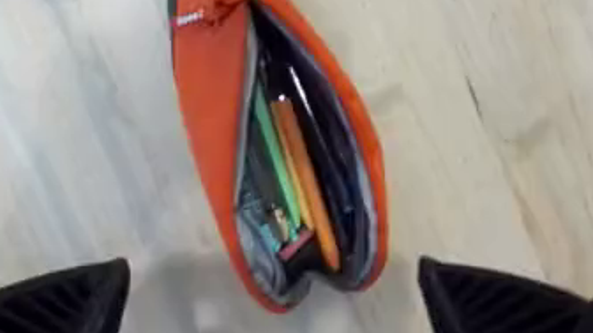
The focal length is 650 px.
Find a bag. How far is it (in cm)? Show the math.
Pixel: (221, 124)
Edges: (190, 146), (354, 91)
Size in the image = sqrt((354 - 190)**2 + (146 - 91)**2) = 173 px
True size ~ 9.7 cm
Depth = focal length * true size / size in the image = 650 * 9.7 / 173 = 36.4 cm
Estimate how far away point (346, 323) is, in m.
0.446
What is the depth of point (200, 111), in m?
0.367
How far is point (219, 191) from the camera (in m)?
0.347
